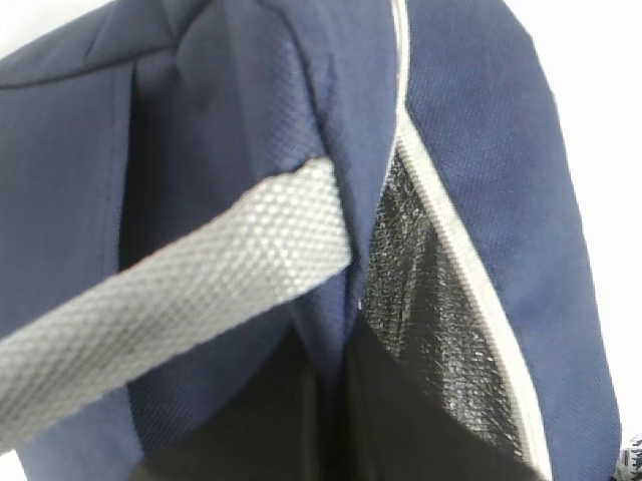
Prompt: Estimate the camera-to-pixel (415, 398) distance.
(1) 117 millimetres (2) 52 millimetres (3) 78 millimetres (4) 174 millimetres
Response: 3

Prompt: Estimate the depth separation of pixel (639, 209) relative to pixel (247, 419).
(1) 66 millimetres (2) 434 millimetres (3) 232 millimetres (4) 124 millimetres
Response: 2

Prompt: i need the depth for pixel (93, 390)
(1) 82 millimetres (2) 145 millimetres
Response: 1

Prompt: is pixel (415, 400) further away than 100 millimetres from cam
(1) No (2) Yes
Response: 1

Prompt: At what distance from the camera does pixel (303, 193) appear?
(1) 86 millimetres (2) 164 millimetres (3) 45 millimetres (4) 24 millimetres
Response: 1

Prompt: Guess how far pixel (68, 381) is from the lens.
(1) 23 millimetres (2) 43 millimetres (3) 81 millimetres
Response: 3

